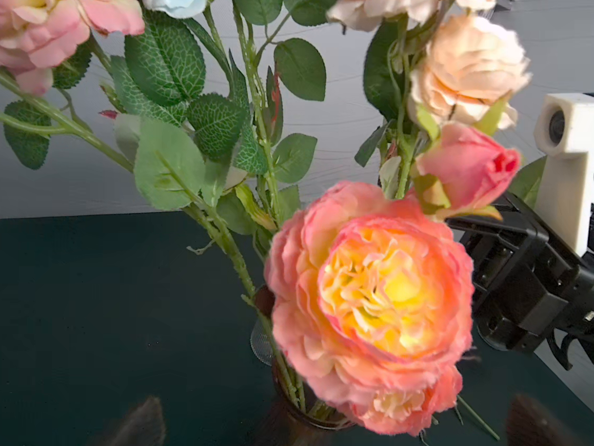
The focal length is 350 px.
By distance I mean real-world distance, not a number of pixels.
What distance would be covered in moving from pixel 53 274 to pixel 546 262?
0.645 m

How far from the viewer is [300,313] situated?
128mm

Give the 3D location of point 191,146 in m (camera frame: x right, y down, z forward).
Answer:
(-0.055, -0.038, 0.197)

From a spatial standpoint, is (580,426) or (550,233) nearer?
(550,233)

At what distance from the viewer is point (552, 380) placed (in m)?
0.663

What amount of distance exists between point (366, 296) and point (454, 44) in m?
0.094

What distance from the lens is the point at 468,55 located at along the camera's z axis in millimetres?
127

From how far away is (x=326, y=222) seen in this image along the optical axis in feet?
0.437

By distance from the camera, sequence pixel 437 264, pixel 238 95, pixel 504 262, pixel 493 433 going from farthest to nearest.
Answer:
pixel 493 433, pixel 238 95, pixel 504 262, pixel 437 264

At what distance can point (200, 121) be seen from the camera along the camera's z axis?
19.9 cm

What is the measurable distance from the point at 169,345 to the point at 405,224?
494 millimetres

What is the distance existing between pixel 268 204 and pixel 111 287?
17.37 inches

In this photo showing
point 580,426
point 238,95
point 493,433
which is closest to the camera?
point 238,95

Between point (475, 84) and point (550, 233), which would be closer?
point (475, 84)

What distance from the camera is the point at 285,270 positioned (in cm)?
13.4

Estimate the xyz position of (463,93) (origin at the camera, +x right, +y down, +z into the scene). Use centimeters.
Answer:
(6.5, -4.7, 13.0)

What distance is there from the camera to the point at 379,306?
0.119 meters

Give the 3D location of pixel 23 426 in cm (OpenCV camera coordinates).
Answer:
(-29.6, 20.8, 42.3)

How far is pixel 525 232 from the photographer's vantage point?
180 mm

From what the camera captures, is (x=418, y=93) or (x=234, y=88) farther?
(x=234, y=88)

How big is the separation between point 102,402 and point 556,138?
0.531m

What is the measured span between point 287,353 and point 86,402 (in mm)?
439

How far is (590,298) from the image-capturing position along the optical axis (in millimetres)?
181
